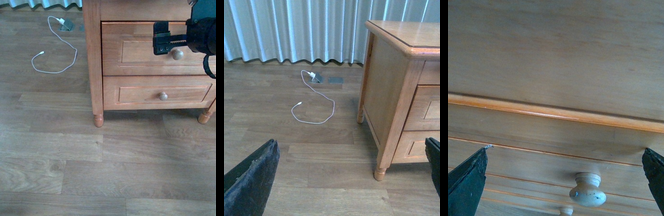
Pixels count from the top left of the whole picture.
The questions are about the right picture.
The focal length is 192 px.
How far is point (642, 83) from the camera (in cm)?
6.5
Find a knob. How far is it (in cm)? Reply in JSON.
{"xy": [587, 190], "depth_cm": 12.6}
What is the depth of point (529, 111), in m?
0.088
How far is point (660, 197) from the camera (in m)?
0.085
